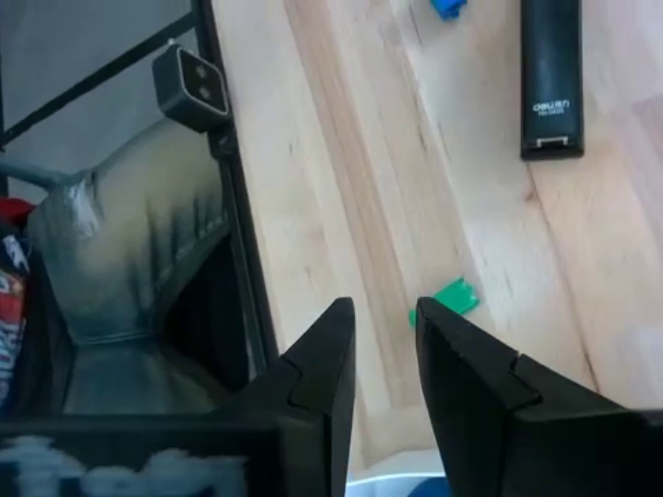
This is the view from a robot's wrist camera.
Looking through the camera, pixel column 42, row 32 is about 212 centimetres away.
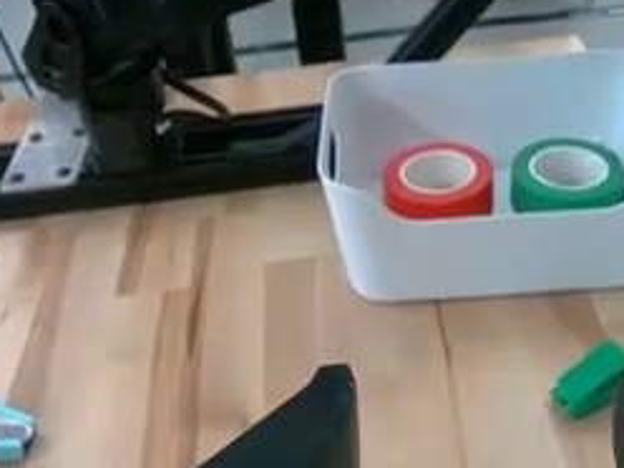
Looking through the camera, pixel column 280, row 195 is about 56 centimetres away.
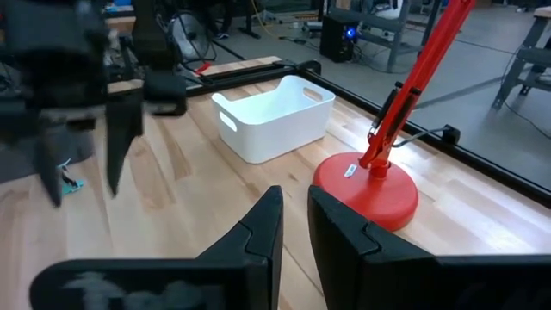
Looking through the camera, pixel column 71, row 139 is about 44 centimetres away.
